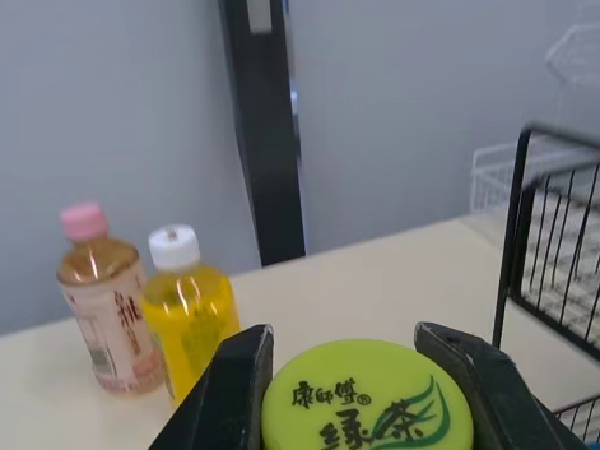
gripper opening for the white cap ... 2.9 cm
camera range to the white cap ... 29.8 cm
